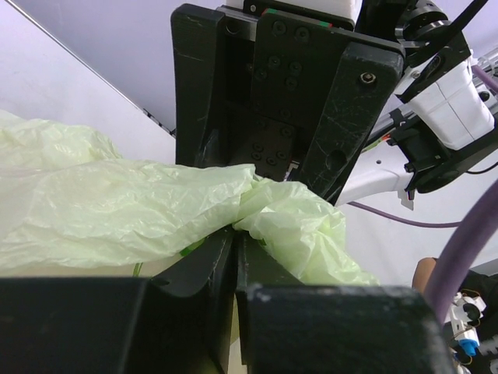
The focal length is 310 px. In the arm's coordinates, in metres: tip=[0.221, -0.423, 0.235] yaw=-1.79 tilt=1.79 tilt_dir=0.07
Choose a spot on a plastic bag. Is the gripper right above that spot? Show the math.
Plastic bag: pixel (82, 206)
Going straight down, the gripper lands at: (237, 225)
Offset right in the picture ≈ -0.056 m
Offset up in the picture ≈ -0.022 m, ignoring height (the point only appears above the landing spot because of the viewpoint)
Picture right, in the arm's axes = (cos(yaw), sin(yaw)) = (cos(-1.79), sin(-1.79)) = (-0.217, -0.976)
Picture up, in the arm's axes = (-sin(yaw), cos(yaw)) = (0.976, -0.217)
Move = offset right × picture right + offset up × picture up = -0.056 × (-0.217, -0.976) + (-0.022) × (0.976, -0.217) = (-0.009, 0.059) m
Target = tip + move = (0.221, -0.423) + (-0.009, 0.059) = (0.212, -0.364) m
Length of the move = √((-0.009)² + 0.059²) = 0.060 m
Lined up (within 0.02 m)? 0.060 ≥ 0.02, so no
